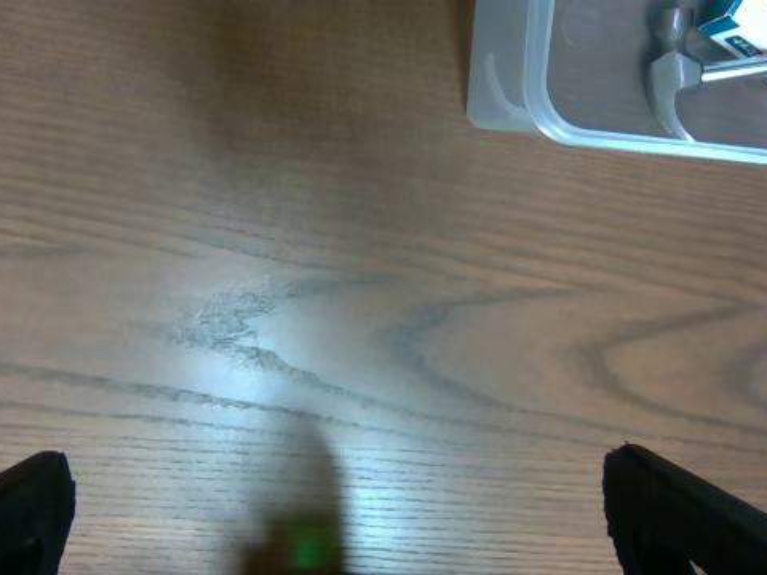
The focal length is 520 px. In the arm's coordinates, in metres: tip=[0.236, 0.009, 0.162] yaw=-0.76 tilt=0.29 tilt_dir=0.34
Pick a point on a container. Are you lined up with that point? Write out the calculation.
Container: at (563, 50)
Going straight down, the gripper lands at: (308, 286)
Gap right in the picture ≈ 0.125 m
Gap up in the picture ≈ 0.117 m
Picture right, in the arm's axes = (cos(yaw), sin(yaw)) = (cos(-0.76), sin(-0.76)) = (0.725, -0.689)
Picture up, in the arm's axes = (-sin(yaw), cos(yaw)) = (0.689, 0.725)
Move = gap right × picture right + gap up × picture up = 0.125 × (0.725, -0.689) + 0.117 × (0.689, 0.725) = (0.171, -0.001) m
Target = tip + move = (0.236, 0.009) + (0.171, -0.001) = (0.407, 0.008) m
Length of the move = √(0.171² + (-0.001)²) = 0.171 m
Lined up (within 0.02 m)? 0.171 ≥ 0.02, so no
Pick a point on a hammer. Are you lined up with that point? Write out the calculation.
Hammer: at (676, 72)
Going straight down, the gripper lands at: (308, 286)
Gap right in the picture ≈ 0.185 m
Gap up in the picture ≈ 0.108 m
Picture right, in the arm's axes = (cos(yaw), sin(yaw)) = (cos(-0.76), sin(-0.76)) = (0.725, -0.689)
Picture up, in the arm's axes = (-sin(yaw), cos(yaw)) = (0.689, 0.725)
Move = gap right × picture right + gap up × picture up = 0.185 × (0.725, -0.689) + 0.108 × (0.689, 0.725) = (0.209, -0.049) m
Target = tip + move = (0.236, 0.009) + (0.209, -0.049) = (0.445, -0.040) m
Length of the move = √(0.209² + (-0.049)²) = 0.215 m
Lined up (within 0.02 m)? 0.215 ≥ 0.02, so no
